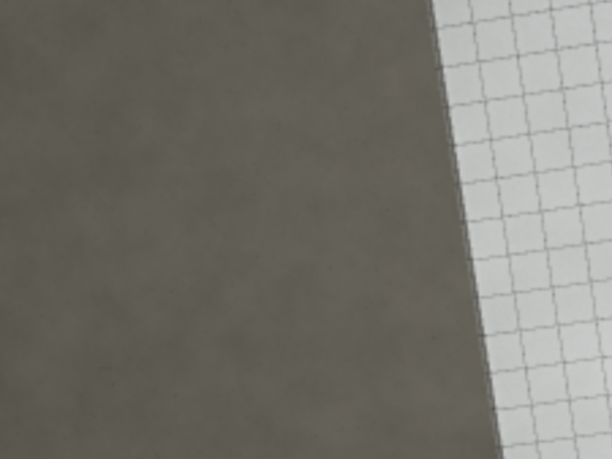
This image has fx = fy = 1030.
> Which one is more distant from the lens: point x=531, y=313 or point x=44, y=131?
point x=44, y=131
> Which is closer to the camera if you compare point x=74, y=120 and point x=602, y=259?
point x=602, y=259
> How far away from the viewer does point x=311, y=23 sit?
107.8 centimetres
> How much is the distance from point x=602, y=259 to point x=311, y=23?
84.1 centimetres
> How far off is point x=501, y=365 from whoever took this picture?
27.8 centimetres
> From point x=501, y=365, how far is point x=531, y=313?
1.7 centimetres
